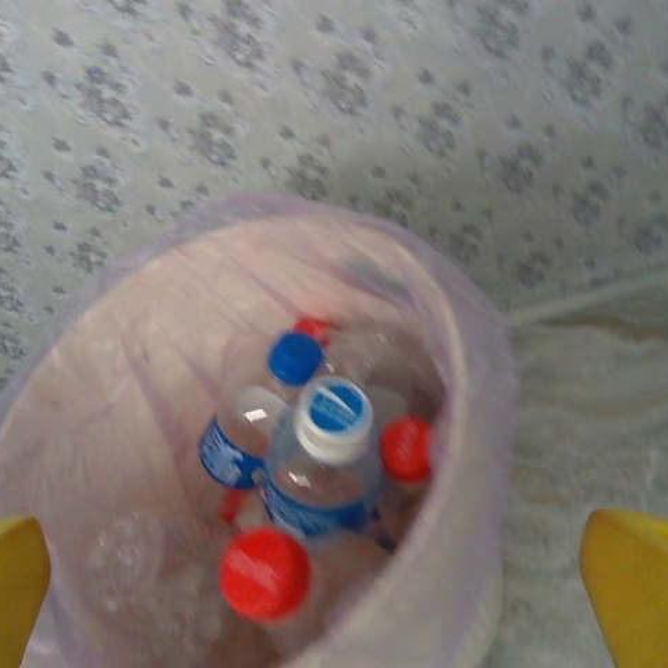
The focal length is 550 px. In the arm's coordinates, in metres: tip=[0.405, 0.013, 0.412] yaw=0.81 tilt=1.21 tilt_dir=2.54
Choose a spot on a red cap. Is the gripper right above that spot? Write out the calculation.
Red cap: at (266, 567)
Spot straight below the gripper: below the picture
Gap right in the picture ≈ -0.053 m
Gap up in the picture ≈ 0.028 m
Picture right, in the arm's axes = (cos(yaw), sin(yaw)) = (cos(0.81), sin(0.81)) = (0.689, 0.724)
Picture up, in the arm's axes = (-sin(yaw), cos(yaw)) = (-0.724, 0.689)
Move = gap right · picture right + gap up · picture up = -0.053 · (0.689, 0.724) + 0.028 · (-0.724, 0.689) = (-0.057, -0.019) m
Target = tip + move = (0.405, 0.013) + (-0.057, -0.019) = (0.348, -0.006) m
Distance to move = √((-0.057)² + (-0.019)²) = 0.060 m
Lined up (within 0.02 m)? 0.060 ≥ 0.02, so no
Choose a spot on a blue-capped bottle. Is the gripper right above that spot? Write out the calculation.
Blue-capped bottle: at (234, 439)
Spot straight below the gripper: below the picture
Gap right in the picture ≈ -0.124 m
Gap up in the picture ≈ 0.143 m
Picture right, in the arm's axes = (cos(yaw), sin(yaw)) = (cos(0.81), sin(0.81)) = (0.689, 0.724)
Picture up, in the arm's axes = (-sin(yaw), cos(yaw)) = (-0.724, 0.689)
Move = gap right · picture right + gap up · picture up = -0.124 · (0.689, 0.724) + 0.143 · (-0.724, 0.689) = (-0.189, 0.009) m
Target = tip + move = (0.405, 0.013) + (-0.189, 0.009) = (0.216, 0.022) m
Distance to move = √((-0.189)² + 0.009²) = 0.189 m
Lined up (within 0.02 m)? 0.189 ≥ 0.02, so no
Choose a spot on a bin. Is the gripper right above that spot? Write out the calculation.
Bin: at (82, 439)
Spot straight below the gripper: below the picture
Gap right in the picture ≈ -0.221 m
Gap up in the picture ≈ 0.151 m
Picture right, in the arm's axes = (cos(yaw), sin(yaw)) = (cos(0.81), sin(0.81)) = (0.689, 0.724)
Picture up, in the arm's axes = (-sin(yaw), cos(yaw)) = (-0.724, 0.689)
Move = gap right · picture right + gap up · picture up = -0.221 · (0.689, 0.724) + 0.151 · (-0.724, 0.689) = (-0.262, -0.056) m
Target = tip + move = (0.405, 0.013) + (-0.262, -0.056) = (0.143, -0.043) m
Distance to move = √((-0.262)² + (-0.056)²) = 0.268 m
Lined up (within 0.02 m)? 0.268 ≥ 0.02, so no
